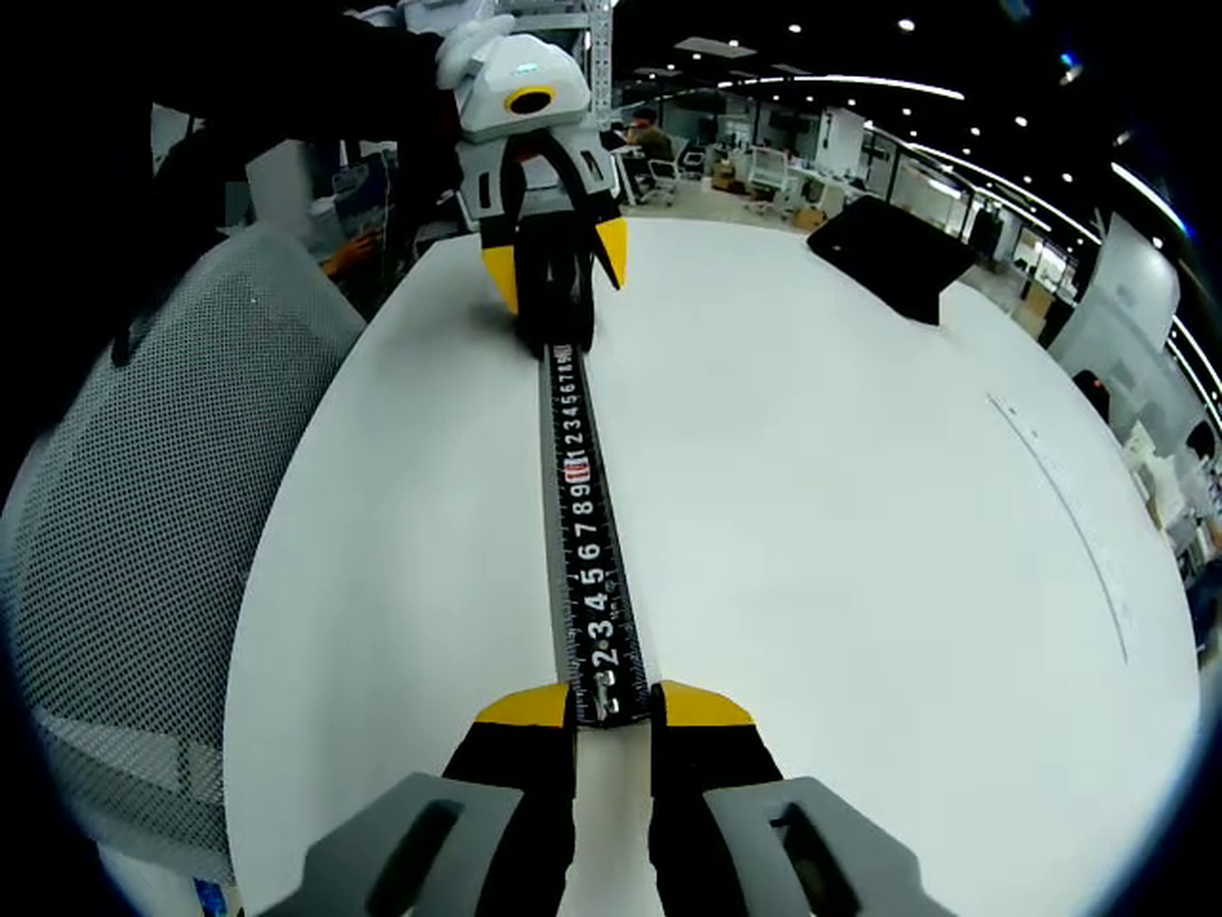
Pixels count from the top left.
(1) What would you say the width of the black tape measure is (mm)? Reply in plain English.
Solution: The physical width of the black tape measure comes out to 23 millimeters.
